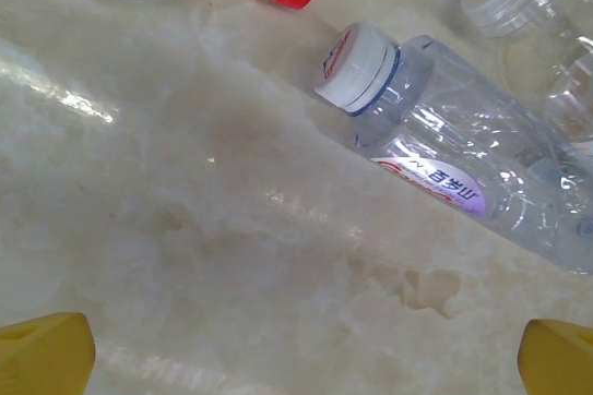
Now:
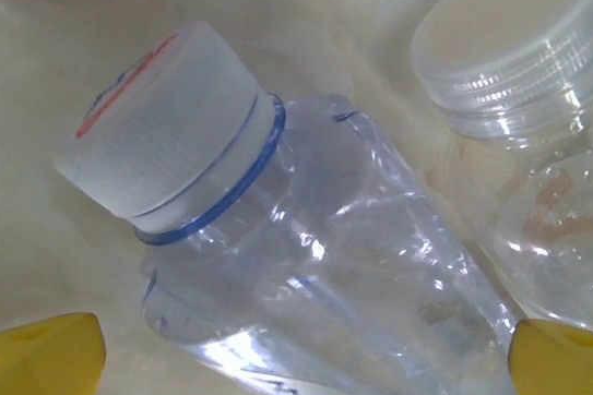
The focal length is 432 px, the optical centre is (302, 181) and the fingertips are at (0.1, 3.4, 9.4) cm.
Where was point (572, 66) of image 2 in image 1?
out of view
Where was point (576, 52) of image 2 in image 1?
out of view
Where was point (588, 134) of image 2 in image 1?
[559, 17]
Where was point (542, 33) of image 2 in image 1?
out of view
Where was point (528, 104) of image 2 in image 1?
[521, 8]
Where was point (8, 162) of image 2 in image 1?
[288, 93]
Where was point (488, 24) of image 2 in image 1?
out of view
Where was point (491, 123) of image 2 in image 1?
[508, 24]
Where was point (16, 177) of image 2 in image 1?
[291, 100]
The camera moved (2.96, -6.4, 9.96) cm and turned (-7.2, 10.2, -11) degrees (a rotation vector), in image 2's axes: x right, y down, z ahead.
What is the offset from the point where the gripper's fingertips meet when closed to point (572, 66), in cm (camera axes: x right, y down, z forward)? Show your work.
Match in image 1: out of view, so can't triangulate
Depth by eye ≈ 8.0 cm
Right of the camera = (x − centre x) × depth ÷ focal length = (572 − 302) × 8.0 ÷ 432 = 5.0 cm
Down from the camera = (y − centre y) × depth ÷ focal length = (66 − 181) × 8.0 ÷ 432 = -2.1 cm
Offset = (right, down, depth) − fingertips = (5.0, -2.1, 8.0) − (0.1, 3.4, 9.4) = (4.9, -5.5, -1.4) cm
Between the fingers? no
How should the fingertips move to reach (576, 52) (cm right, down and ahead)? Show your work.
Match in image 1: out of view, so can't triangulate
Depth by eye ≈ 7.8 cm
Right of the camera = (x − centre x) × depth ÷ focal length = (576 − 302) × 7.8 ÷ 432 = 4.9 cm
Down from the camera = (y − centre y) × depth ÷ focal length = (52 − 181) × 7.8 ÷ 432 = -2.3 cm
Offset = (right, down, depth) − fingertips = (4.9, -2.3, 7.8) − (0.1, 3.4, 9.4) = (4.8, -5.7, -1.6) cm
Between the fingers? no
